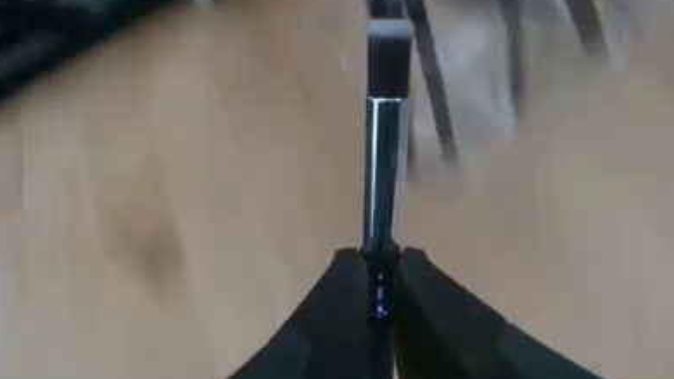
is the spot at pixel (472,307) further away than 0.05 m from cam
yes
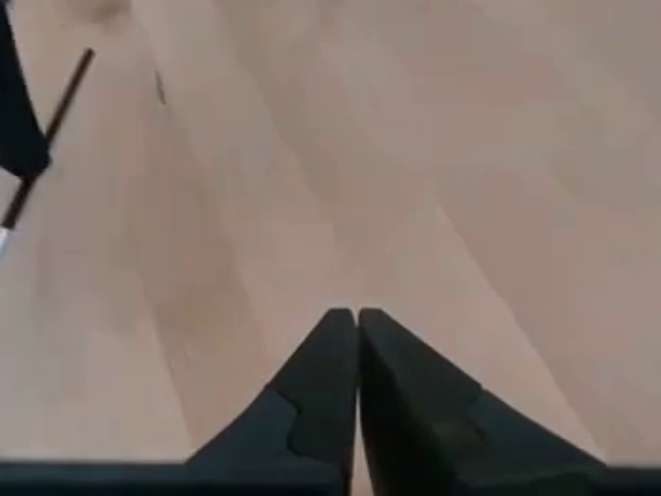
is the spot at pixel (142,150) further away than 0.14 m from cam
yes
